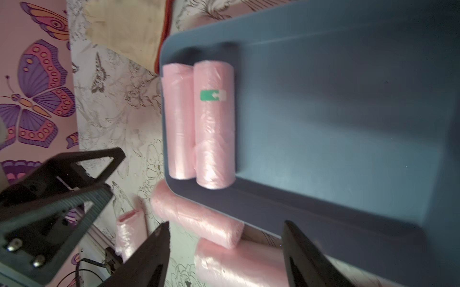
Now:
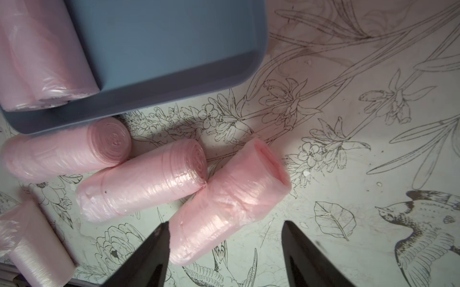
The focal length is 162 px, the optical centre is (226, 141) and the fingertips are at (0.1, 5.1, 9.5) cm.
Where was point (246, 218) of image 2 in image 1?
out of view
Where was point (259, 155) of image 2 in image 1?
out of view
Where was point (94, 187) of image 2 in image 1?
[215, 260]
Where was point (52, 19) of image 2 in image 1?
[229, 133]
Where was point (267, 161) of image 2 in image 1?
out of view
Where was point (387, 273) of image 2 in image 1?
out of view
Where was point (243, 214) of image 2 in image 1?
out of view
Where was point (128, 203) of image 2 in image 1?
out of view
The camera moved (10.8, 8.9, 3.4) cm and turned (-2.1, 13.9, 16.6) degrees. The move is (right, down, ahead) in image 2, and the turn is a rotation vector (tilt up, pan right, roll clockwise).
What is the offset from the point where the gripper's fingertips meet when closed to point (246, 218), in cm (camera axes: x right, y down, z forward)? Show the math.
Same point in image 1: out of view, so can't triangulate
Estimated depth ≈ 12.5 cm
Right of the camera ≈ 1.5 cm
Down from the camera ≈ 5.6 cm
Offset = (right, down, depth) - fingertips = (1.5, 5.6, 12.5) - (0.1, 5.1, 9.5) = (1.4, 0.5, 3.0) cm
Between the fingers? no
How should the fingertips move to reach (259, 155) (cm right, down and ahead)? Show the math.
Same point in image 1: out of view, so can't triangulate
Estimated depth ≈ 12.4 cm
Right of the camera = (x - centre x) × depth / focal length = (259 - 226) × 12.4 / 162 = 2.5 cm
Down from the camera = (y - centre y) × depth / focal length = (155 - 141) × 12.4 / 162 = 1.1 cm
Offset = (right, down, depth) - fingertips = (2.5, 1.1, 12.4) - (0.1, 5.1, 9.5) = (2.4, -4.0, 2.9) cm
Between the fingers? no
